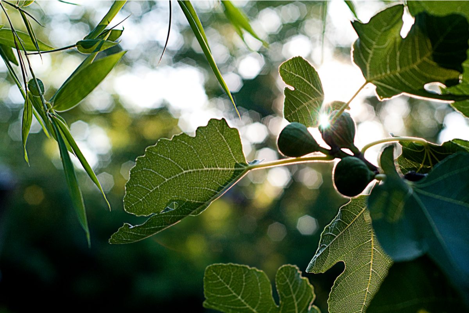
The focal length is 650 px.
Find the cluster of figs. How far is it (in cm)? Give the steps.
Position in the image: (337, 141)
Edge pixels: (288, 124), (373, 178)
Size in the image = √((373 − 288)² + (178 − 124)²) = 101 px
Actual size ≈ 8.5 cm
Distance = focal length × actual size / size in the image = 650 × 8.5 / 101 = 54.7 cm
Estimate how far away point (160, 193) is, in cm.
61.0
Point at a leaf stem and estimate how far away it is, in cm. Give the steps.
Position in the image: (290, 162)
Edge pixels: (247, 168), (333, 157)
Size in the image = √((333 − 247)² + (168 − 157)²) = 87 px
Actual size ≈ 7.6 cm
Distance = focal length × actual size / size in the image = 650 × 7.6 / 87 = 56.8 cm
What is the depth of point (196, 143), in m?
0.604
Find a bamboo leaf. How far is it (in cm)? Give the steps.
Position in the image: (72, 183)
Edge pixels: (53, 120), (90, 245)
Size in the image = √((90 − 53)² + (245 − 120)²) = 130 px
Actual size ≈ 13.4 cm
Distance = focal length × actual size / size in the image = 650 × 13.4 / 130 = 67.0 cm
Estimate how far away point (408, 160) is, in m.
0.630
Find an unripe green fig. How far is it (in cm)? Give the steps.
Position in the image: (296, 141)
Edge pixels: (278, 136), (319, 146)
Size in the image = √((319 − 278)² + (146 − 136)²) = 42 px
Actual size ≈ 3.5 cm
Distance = focal length × actual size / size in the image = 650 × 3.5 / 42 = 54.2 cm
